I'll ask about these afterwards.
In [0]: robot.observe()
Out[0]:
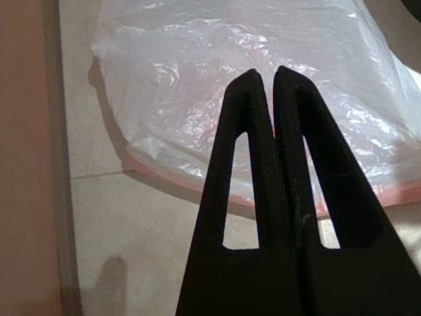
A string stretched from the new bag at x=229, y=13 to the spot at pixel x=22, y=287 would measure 33.3 cm.
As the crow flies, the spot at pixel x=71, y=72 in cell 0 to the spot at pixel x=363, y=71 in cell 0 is 36.5 cm.
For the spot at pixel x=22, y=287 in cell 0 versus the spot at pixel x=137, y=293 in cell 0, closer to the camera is the spot at pixel x=22, y=287 in cell 0.
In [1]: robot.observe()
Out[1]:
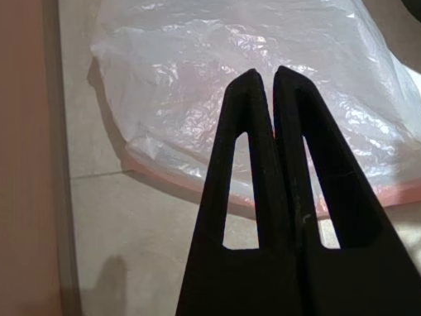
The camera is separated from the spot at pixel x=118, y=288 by 66.1 cm.
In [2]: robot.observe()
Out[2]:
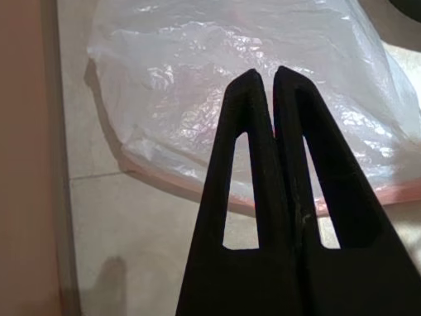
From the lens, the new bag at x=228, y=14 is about 55.0 cm away.
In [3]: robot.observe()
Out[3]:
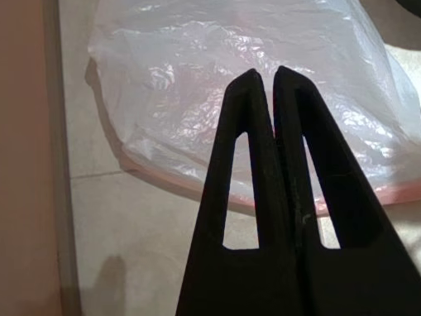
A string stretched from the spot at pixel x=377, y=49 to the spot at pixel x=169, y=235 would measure 32.5 cm.
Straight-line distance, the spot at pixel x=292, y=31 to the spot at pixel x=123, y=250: 32.8 cm.
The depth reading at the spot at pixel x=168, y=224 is 65.9 cm.
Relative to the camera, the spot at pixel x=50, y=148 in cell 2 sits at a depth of 62.2 cm.
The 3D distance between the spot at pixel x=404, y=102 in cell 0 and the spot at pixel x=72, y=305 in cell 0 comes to 44.2 cm.
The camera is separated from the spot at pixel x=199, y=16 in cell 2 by 54.9 cm.
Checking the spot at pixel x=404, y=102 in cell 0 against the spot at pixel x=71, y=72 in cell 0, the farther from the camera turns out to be the spot at pixel x=71, y=72 in cell 0.
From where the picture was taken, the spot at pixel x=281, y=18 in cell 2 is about 55.4 cm away.
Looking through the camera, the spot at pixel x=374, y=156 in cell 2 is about 59.4 cm away.
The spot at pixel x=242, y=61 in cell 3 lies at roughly 55.6 cm from the camera.
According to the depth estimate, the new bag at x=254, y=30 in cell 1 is 55.6 cm from the camera.
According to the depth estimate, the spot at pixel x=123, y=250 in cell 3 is 66.8 cm from the camera.
